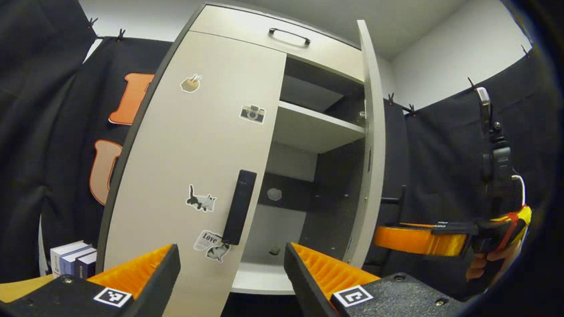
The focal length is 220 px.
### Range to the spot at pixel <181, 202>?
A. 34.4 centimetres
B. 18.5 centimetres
A

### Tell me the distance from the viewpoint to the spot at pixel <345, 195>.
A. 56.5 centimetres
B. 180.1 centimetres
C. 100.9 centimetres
A

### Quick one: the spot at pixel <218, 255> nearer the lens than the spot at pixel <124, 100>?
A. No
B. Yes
B

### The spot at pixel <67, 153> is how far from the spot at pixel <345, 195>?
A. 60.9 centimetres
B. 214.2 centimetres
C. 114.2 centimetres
C

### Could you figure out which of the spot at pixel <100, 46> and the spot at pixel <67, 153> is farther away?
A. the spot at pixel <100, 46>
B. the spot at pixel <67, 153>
A

